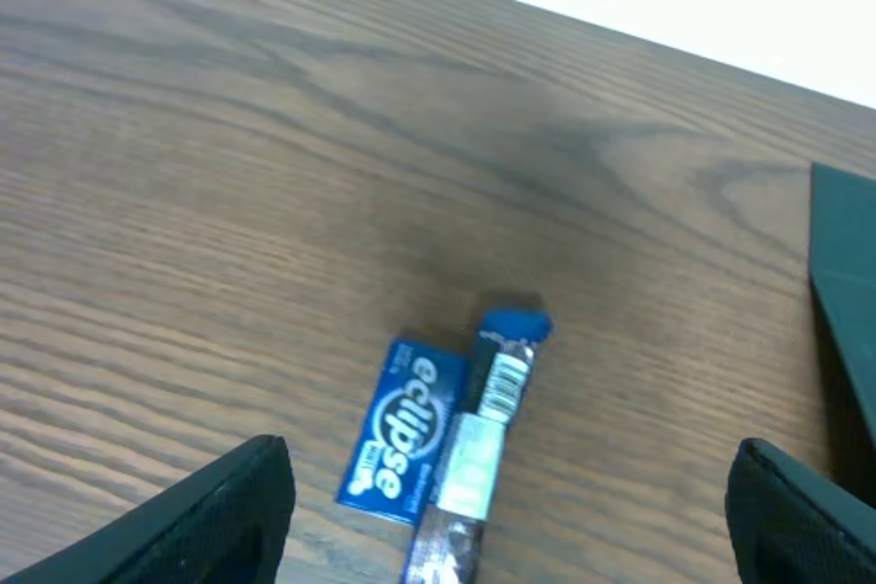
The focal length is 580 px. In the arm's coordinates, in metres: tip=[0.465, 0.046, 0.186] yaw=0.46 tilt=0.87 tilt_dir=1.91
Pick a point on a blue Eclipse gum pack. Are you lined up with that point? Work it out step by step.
Blue Eclipse gum pack: at (389, 476)
Spot straight below the gripper: (446, 496)
Error right in the picture ≈ -0.024 m
Error up in the picture ≈ 0.008 m
Picture right, in the arm's axes = (cos(yaw), sin(yaw)) = (cos(0.46), sin(0.46)) = (0.896, 0.444)
Picture up, in the arm's axes = (-sin(yaw), cos(yaw)) = (-0.444, 0.896)
Move = error right × picture right + error up × picture up = -0.024 × (0.896, 0.444) + 0.008 × (-0.444, 0.896) = (-0.025, -0.003) m
New position = tip + move = (0.465, 0.046) + (-0.025, -0.003) = (0.440, 0.043) m
Length of the move = √((-0.025)² + (-0.003)²) = 0.025 m
Lined up (within 0.02 m)? 0.025 ≥ 0.02, so no
